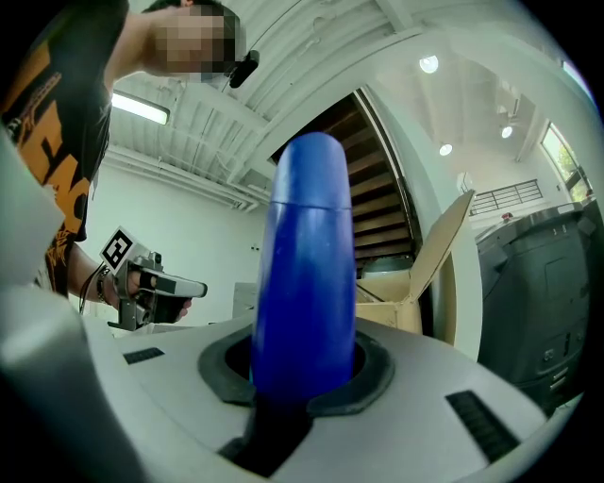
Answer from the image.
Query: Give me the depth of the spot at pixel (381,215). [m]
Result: Close to 1.83 m.
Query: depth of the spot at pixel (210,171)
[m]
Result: About 2.11 m.
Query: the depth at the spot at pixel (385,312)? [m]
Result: The depth is 0.26 m.
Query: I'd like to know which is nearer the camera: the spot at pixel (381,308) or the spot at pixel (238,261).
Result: The nearer one is the spot at pixel (381,308).
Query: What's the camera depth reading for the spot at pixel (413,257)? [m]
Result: 1.82 m.
